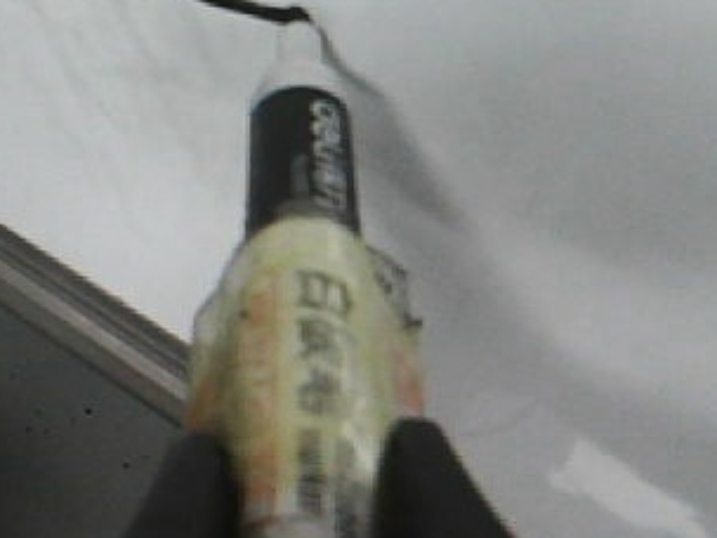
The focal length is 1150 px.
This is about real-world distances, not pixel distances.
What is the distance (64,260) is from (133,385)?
3.1cm

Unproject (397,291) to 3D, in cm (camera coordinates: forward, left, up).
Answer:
(13.8, -0.5, -0.3)

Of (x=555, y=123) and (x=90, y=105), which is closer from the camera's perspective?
(x=555, y=123)

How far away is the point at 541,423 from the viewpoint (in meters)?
0.195

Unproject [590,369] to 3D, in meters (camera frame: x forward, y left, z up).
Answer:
(0.183, -0.036, -0.015)

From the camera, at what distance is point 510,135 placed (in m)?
0.168

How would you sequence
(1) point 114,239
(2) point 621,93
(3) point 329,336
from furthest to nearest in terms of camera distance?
(1) point 114,239, (2) point 621,93, (3) point 329,336

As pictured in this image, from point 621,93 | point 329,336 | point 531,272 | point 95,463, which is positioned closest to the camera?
point 329,336

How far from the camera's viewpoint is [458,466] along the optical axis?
0.105 metres

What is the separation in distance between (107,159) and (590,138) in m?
0.102

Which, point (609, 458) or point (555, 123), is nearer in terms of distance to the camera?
point (555, 123)

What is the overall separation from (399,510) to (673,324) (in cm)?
8.6

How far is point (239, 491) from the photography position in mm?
106

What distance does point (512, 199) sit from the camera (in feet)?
0.572

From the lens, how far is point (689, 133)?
153mm

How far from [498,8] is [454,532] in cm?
8.7

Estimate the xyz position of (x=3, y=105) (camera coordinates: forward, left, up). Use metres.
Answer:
(0.232, 0.073, 0.033)

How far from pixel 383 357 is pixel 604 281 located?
0.061m

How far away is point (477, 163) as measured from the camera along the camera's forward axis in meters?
0.175

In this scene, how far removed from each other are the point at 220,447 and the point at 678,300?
0.272 ft

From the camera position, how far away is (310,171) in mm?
140

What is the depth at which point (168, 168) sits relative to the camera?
21.4 cm
